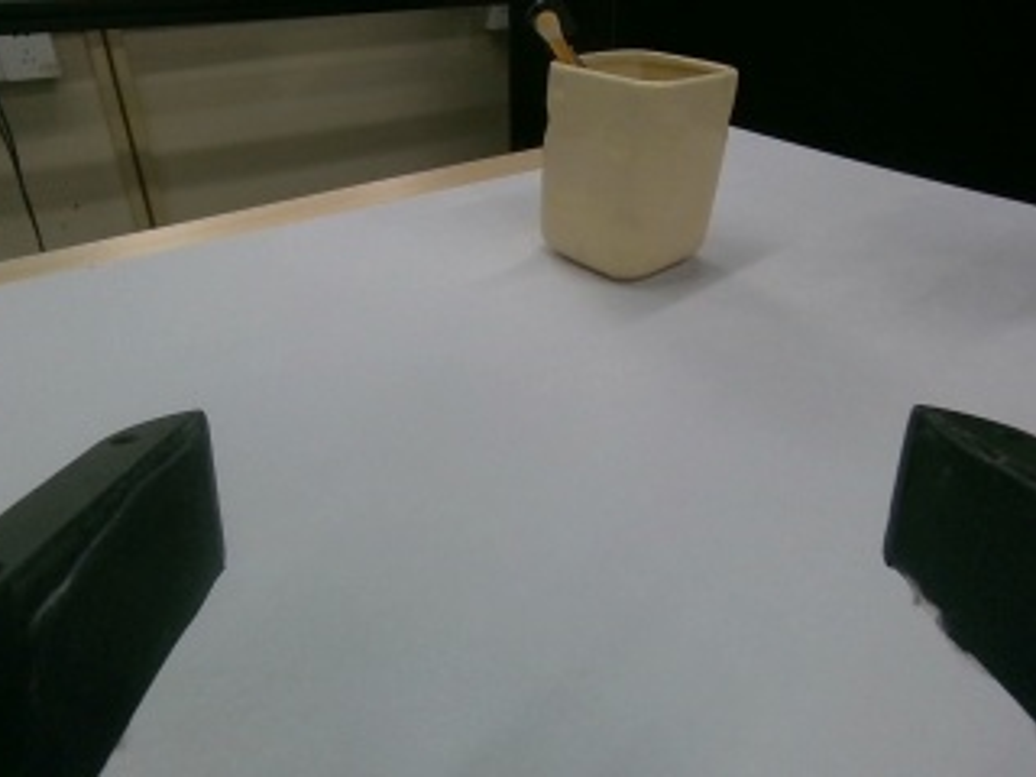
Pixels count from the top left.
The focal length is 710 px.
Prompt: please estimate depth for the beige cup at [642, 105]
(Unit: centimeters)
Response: Approximately 34.8 centimeters.

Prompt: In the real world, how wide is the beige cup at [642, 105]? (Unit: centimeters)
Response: Approximately 9.9 centimeters.

